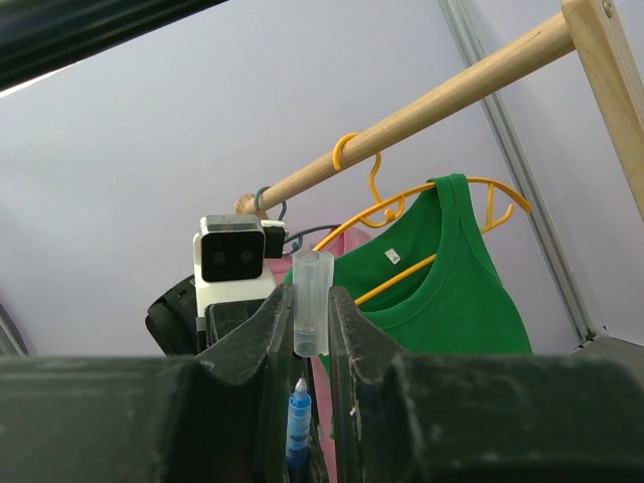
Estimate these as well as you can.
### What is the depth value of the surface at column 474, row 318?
486 millimeters

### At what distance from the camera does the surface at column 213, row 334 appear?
237 millimeters

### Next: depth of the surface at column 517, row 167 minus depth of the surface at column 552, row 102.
113 millimeters

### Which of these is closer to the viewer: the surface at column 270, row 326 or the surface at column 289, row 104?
the surface at column 270, row 326

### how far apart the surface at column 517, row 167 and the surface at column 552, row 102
149 millimeters

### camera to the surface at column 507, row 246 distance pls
856 millimeters

